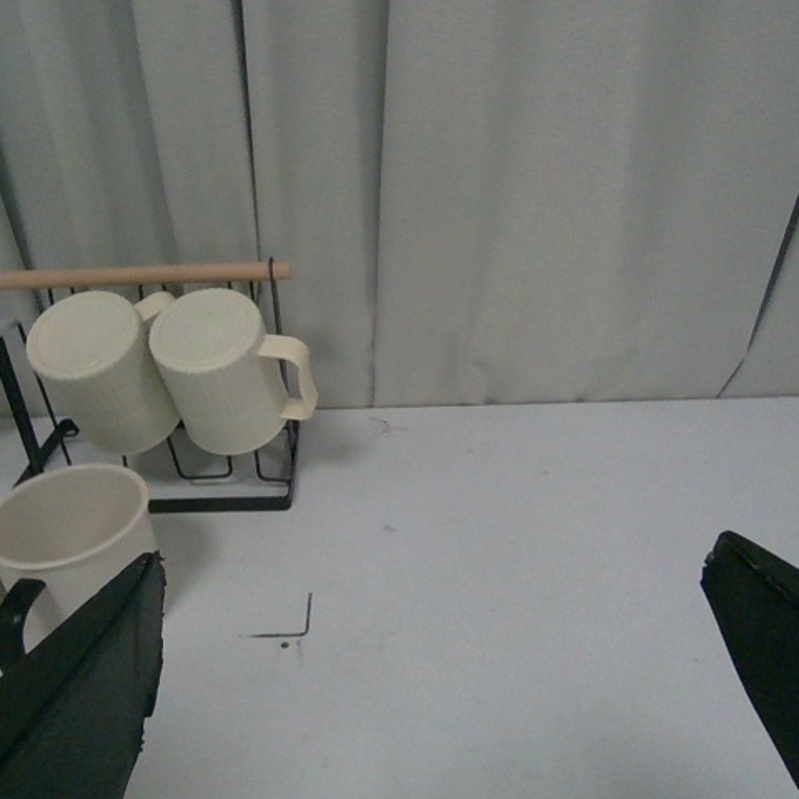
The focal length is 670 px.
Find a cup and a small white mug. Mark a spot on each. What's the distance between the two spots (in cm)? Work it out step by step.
Cup: pixel (217, 358), depth ~ 42.2 cm
Small white mug: pixel (70, 525), depth ~ 43.9 cm
Gap across the image ~ 14.9 cm
Depth gap = 43.9 - 42.2 = 1.7 cm
Straight-line distance = sqrt(gap across the image**2 + depth gap**2) = sqrt(14.9**2 + 1.7**2) = 15.0 cm
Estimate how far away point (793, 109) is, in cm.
47.6
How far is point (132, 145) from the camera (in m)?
0.50
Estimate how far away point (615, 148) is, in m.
0.50
